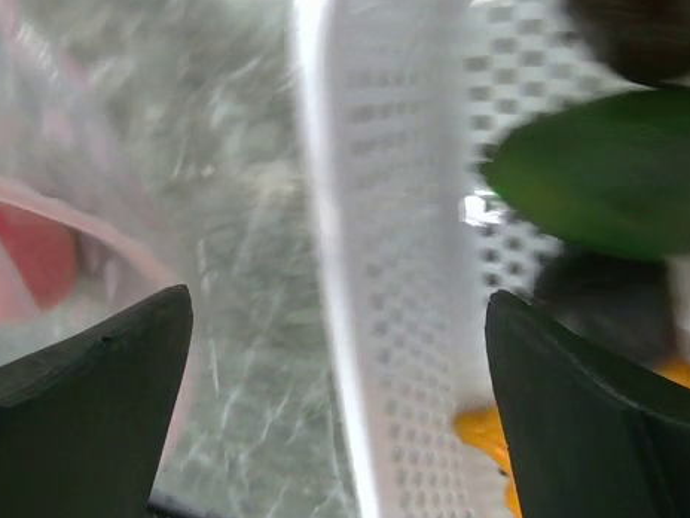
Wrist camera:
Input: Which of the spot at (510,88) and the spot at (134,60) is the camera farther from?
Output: The spot at (134,60) is farther.
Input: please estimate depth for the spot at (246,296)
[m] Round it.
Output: Approximately 0.34 metres.
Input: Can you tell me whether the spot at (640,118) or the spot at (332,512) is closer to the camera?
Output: The spot at (640,118) is the nearer one.
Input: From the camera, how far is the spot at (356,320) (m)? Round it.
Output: That's 0.21 metres.
